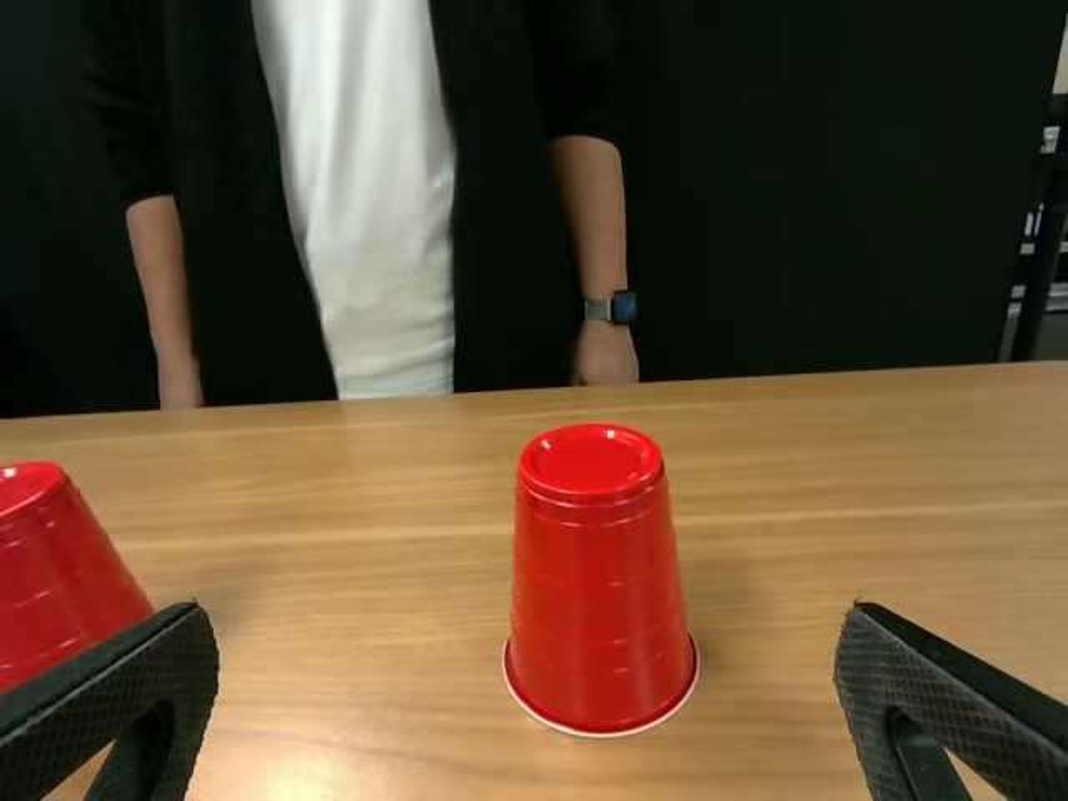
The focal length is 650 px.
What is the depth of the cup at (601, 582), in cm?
28.8
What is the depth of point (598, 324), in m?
0.690
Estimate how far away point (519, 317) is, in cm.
66.6
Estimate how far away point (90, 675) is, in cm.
7.0
